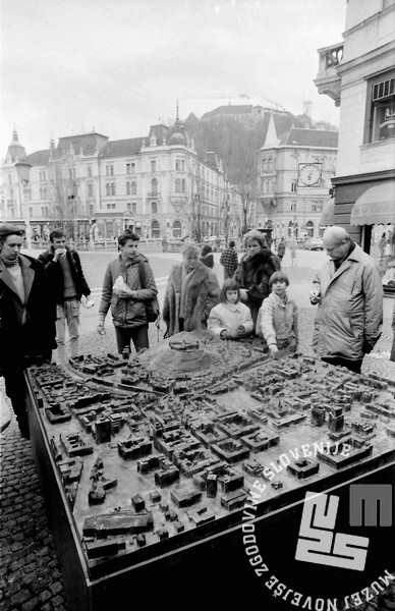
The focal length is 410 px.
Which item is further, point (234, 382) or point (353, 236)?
point (353, 236)

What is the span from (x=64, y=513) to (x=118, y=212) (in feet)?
176

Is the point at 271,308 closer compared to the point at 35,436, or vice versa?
the point at 35,436

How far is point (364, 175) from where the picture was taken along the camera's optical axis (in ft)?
35.8

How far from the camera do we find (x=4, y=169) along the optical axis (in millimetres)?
54562

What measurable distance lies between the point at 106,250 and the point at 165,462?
3170 cm

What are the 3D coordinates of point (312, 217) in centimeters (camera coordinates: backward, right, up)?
(-5572, 1574, 1210)

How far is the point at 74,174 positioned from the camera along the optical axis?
54.4 metres

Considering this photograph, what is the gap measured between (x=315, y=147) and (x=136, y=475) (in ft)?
199

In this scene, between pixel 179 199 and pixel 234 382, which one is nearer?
pixel 234 382

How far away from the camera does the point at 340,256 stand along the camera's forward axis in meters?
3.25

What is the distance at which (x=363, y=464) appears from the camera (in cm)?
176

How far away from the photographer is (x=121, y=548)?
1.25 metres

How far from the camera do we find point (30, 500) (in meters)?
2.79

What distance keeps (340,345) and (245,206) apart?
37.7 metres

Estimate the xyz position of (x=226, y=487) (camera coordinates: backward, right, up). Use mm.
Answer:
(-1531, 110, -686)

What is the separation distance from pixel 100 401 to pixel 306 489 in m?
1.29

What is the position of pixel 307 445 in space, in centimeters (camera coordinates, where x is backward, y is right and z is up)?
(-190, 52, -66)

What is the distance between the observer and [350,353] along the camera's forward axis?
10.8ft

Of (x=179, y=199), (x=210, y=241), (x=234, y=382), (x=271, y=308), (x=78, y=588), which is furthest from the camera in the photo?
(x=179, y=199)

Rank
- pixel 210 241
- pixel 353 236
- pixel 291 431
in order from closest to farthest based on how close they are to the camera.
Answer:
pixel 291 431 → pixel 353 236 → pixel 210 241

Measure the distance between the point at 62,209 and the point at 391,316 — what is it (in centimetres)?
4245

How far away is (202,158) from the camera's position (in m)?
47.9
